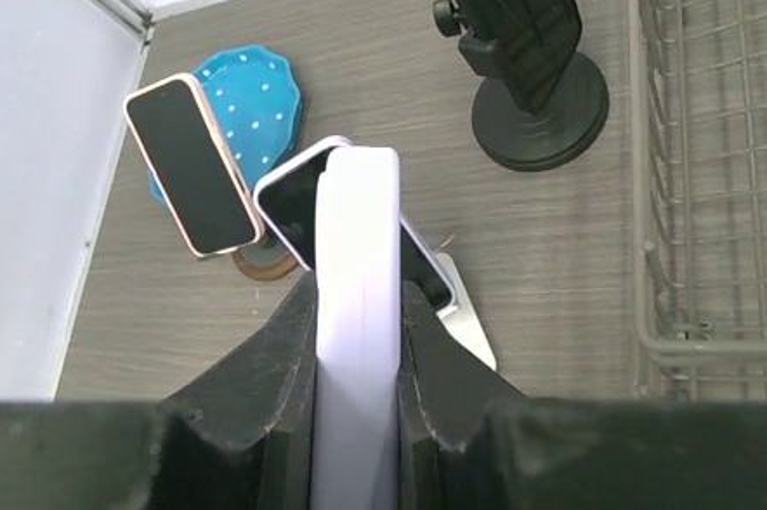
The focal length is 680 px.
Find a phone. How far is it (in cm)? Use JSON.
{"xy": [170, 118], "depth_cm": 54.5}
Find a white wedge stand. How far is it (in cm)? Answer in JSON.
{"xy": [356, 431], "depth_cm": 9.2}
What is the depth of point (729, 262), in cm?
45.2
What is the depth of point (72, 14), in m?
0.837
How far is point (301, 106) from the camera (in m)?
0.668
